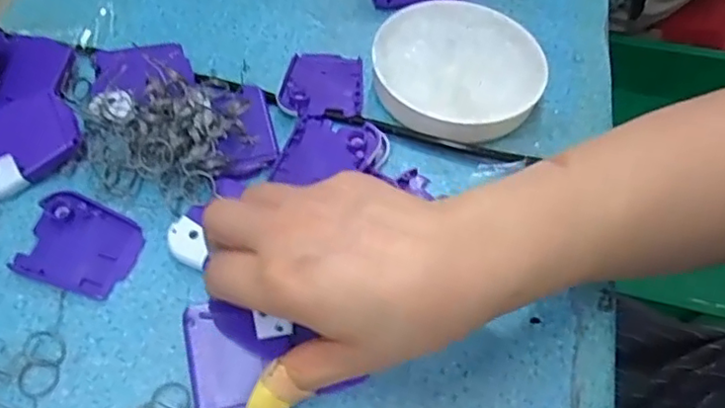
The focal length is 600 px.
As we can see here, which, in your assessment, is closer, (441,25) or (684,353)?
(441,25)

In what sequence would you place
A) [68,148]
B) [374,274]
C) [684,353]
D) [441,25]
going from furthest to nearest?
[684,353] → [441,25] → [68,148] → [374,274]

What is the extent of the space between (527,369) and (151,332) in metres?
0.19

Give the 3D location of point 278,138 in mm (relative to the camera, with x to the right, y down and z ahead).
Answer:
(-51, -39, 362)

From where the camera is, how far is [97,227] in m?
0.33

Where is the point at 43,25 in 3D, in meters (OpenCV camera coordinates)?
(-0.220, -0.124, 0.414)

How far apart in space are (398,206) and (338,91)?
0.16 meters

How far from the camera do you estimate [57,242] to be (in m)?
0.32

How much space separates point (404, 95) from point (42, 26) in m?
0.26

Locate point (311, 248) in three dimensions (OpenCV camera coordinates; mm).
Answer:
(-20, 18, 238)

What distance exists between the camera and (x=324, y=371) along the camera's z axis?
0.26m

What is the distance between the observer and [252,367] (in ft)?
0.93

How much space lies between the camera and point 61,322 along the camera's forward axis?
29.9cm

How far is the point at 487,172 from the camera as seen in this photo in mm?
357

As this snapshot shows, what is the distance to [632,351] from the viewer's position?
445 mm

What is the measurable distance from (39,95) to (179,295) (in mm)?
148

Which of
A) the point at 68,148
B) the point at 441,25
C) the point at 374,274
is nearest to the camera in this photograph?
the point at 374,274

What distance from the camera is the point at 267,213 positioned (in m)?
0.26

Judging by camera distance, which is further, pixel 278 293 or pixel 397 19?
pixel 397 19

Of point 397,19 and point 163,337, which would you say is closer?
point 163,337

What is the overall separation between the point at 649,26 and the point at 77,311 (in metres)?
0.82

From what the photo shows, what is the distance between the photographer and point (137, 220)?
0.33m

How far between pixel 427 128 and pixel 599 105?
0.13 metres
